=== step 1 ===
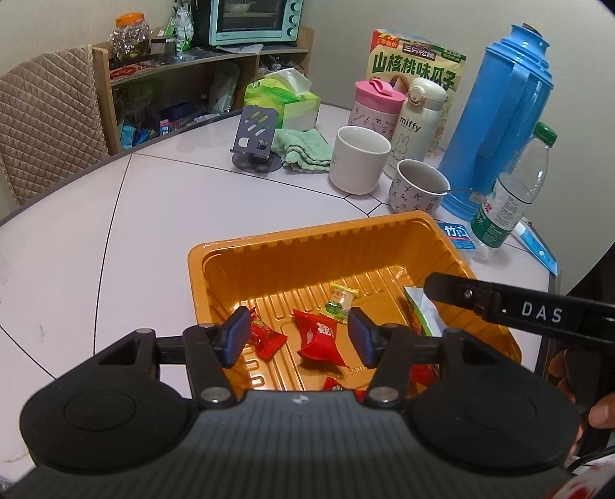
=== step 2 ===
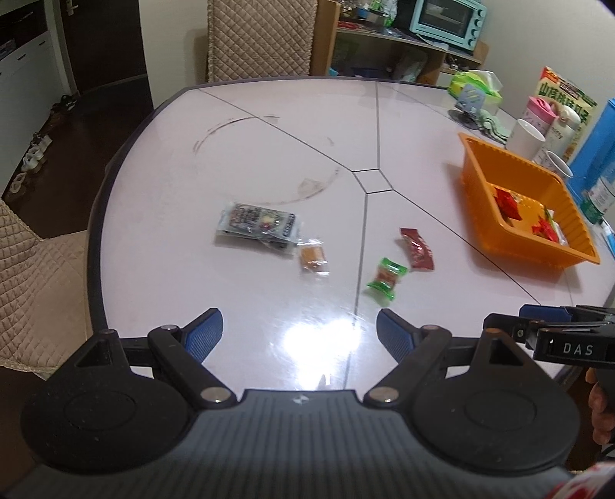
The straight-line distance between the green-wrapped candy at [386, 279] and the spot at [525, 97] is 1408mm.
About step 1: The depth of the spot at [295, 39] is 1076mm.
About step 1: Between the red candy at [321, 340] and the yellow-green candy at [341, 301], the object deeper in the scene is the yellow-green candy.
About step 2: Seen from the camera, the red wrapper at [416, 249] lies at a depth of 309mm.
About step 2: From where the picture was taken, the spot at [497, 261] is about 329mm away.
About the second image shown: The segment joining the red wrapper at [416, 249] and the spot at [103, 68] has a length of 3078mm.
